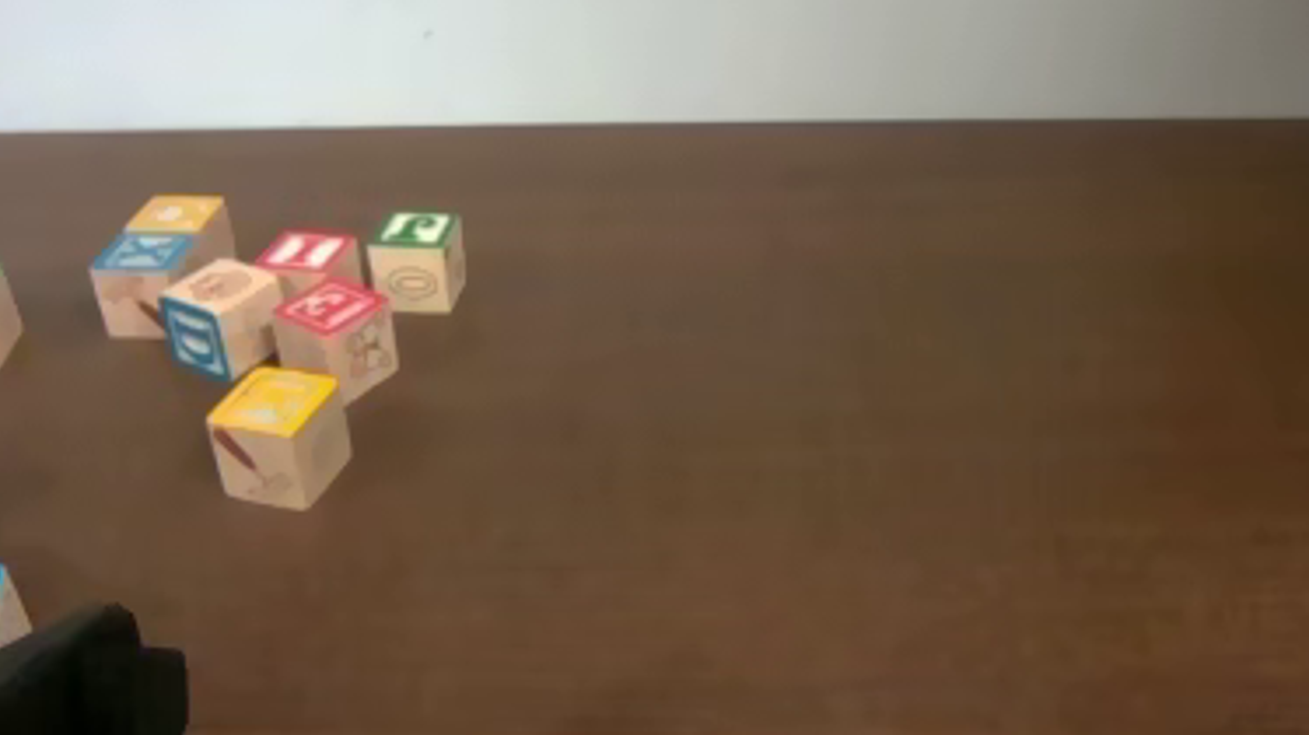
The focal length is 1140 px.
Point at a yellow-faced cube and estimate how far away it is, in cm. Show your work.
Pixel: (278, 421)
Opposite edges: (211, 439), (348, 439)
Size in pixels = 348 - 211 = 137 px
True size ≈ 4.1 cm
Depth = focal length * true size / size in pixels = 1140 * 4.1 / 137 = 34.1 cm
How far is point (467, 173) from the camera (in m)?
0.574
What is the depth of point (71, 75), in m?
0.594
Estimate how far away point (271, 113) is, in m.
0.614
